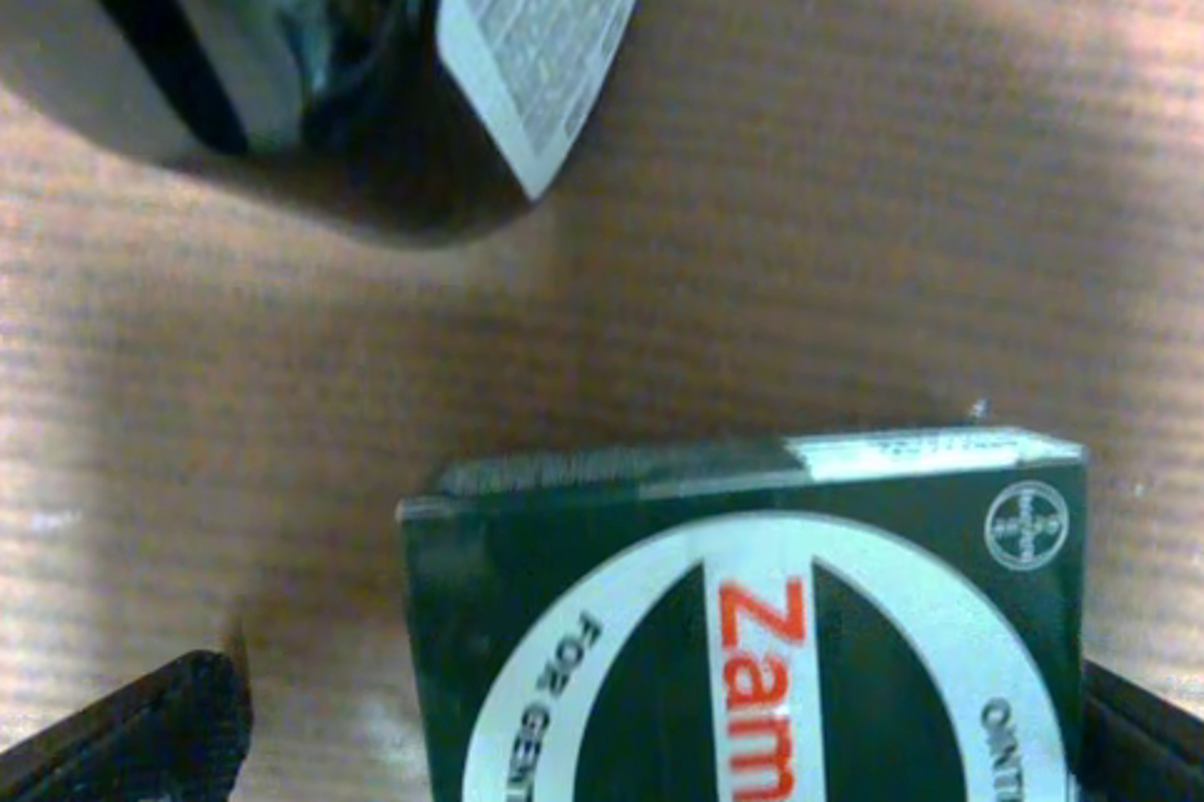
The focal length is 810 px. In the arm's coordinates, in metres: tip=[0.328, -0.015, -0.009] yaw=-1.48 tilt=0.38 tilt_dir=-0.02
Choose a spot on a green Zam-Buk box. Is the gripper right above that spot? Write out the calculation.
Green Zam-Buk box: pixel (748, 628)
Going straight down, the gripper lands at: (601, 693)
Error right in the image ≈ 0.012 m
Error up in the image ≈ 0.016 m
Image right, in the arm's axes = (cos(yaw), sin(yaw)) = (cos(-1.48), sin(-1.48)) = (0.091, -0.996)
Image up, in the arm's axes = (-sin(yaw), cos(yaw)) = (0.996, 0.091)
Move = error right × image right + error up × image up = 0.012 × (0.091, -0.996) + 0.016 × (0.996, 0.091) = (0.017, -0.010) m
New position = tip + move = (0.328, -0.015) + (0.017, -0.010) = (0.345, -0.025) m
Distance to move = √(0.017² + (-0.010)²) = 0.01972 m
Lined up (within 0.02 m)? 0.01972 < 0.02, so yes
